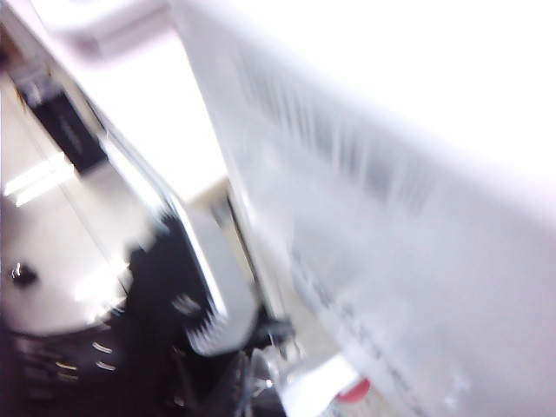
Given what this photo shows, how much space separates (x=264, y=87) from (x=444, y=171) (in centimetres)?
5.6

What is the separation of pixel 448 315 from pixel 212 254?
0.10m

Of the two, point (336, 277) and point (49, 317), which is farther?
point (49, 317)

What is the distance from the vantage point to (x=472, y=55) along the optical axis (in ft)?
0.22

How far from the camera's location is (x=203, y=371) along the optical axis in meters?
0.21

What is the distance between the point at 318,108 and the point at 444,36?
0.03m

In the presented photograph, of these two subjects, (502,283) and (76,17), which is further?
(76,17)

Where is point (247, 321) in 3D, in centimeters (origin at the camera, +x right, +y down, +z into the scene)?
(-1.5, 4.9, 17.0)

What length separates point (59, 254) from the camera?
4.243 feet

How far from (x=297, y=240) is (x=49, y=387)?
0.443 feet

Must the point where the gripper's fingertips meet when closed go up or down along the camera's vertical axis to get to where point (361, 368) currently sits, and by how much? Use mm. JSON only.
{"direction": "down", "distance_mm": 39}

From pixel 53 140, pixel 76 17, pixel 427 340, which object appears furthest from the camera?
pixel 53 140

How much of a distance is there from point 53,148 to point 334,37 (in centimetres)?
182.5

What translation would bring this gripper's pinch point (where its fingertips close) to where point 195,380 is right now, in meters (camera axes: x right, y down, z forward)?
(-0.037, 0.054, 0.112)

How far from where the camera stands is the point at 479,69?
2.59 inches

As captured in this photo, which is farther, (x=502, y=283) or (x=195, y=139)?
(x=195, y=139)

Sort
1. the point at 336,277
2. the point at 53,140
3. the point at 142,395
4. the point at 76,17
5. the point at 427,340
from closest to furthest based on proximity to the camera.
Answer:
the point at 427,340 → the point at 336,277 → the point at 142,395 → the point at 76,17 → the point at 53,140

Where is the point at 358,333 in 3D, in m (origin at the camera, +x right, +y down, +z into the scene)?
(0.031, 0.052, 0.163)

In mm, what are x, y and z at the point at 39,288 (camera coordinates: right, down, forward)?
(-751, 252, 1224)

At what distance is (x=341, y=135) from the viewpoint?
0.297ft

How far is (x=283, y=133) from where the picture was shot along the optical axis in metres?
0.11

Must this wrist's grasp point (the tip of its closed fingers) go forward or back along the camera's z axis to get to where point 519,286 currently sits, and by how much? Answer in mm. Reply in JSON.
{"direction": "back", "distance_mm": 22}

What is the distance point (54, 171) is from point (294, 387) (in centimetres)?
163.0

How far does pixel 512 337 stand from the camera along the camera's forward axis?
8.5cm

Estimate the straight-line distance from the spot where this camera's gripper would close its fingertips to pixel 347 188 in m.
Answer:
0.05

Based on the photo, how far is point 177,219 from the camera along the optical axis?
6.77 inches

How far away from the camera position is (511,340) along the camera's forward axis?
0.09 meters
